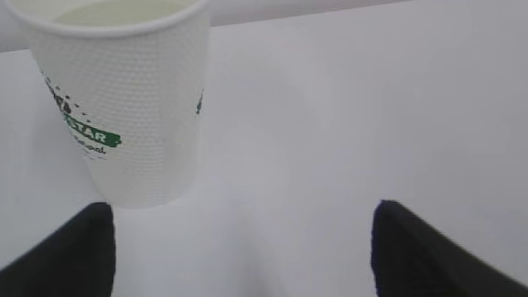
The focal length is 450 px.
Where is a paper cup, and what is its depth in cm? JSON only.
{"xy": [120, 67], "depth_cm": 16.9}
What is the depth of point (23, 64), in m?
0.342
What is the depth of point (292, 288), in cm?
20.7
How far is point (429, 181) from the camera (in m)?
0.258
